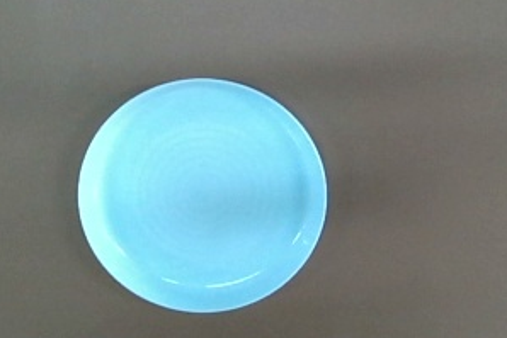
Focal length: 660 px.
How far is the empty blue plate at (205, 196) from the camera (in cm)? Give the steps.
Real size ≈ 18.5 cm
Opposite edges: (79, 196), (327, 196)
Apparent size = 327 − 79 = 248 px
Distance = focal length × real size / apparent size = 660 × 18.5 / 248 = 49.2 cm
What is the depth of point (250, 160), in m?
0.506
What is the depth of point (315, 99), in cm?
50.3
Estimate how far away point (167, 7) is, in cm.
47.7
